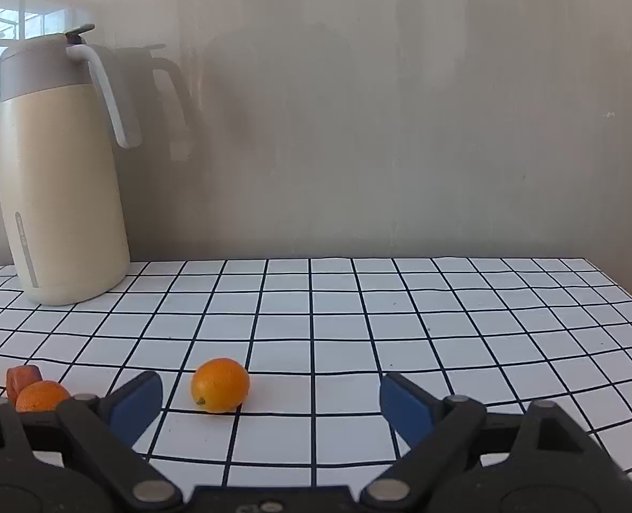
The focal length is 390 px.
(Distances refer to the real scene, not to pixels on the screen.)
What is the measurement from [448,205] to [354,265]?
0.140 m

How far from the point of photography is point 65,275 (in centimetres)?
33.0

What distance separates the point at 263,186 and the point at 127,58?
0.225 m

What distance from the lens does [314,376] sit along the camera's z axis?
265 millimetres

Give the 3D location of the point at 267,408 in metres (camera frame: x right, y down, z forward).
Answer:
(-0.029, 0.095, 0.236)

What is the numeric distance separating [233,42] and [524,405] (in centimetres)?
43.2

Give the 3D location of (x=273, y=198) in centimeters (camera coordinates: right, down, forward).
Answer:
(-4.8, -6.7, 45.0)

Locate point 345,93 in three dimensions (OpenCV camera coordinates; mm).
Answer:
(35, -178, 410)

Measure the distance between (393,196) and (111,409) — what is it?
407mm

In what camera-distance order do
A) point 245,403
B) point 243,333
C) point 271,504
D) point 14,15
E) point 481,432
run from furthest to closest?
point 14,15, point 243,333, point 245,403, point 481,432, point 271,504

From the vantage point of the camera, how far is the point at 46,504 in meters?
0.041

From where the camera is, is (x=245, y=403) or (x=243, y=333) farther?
(x=243, y=333)

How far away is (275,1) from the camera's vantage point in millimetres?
368

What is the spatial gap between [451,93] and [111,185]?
1.247 feet

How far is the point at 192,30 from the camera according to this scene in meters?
0.376

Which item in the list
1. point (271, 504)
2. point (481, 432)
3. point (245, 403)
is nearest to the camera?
point (271, 504)

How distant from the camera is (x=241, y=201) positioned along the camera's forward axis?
1.478 ft

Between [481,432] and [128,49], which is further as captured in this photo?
[128,49]

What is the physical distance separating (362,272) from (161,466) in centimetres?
28.7

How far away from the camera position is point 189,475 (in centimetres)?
18.2

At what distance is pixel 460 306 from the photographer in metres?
0.352

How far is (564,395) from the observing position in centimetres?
23.3

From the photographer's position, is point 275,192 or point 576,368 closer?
point 576,368
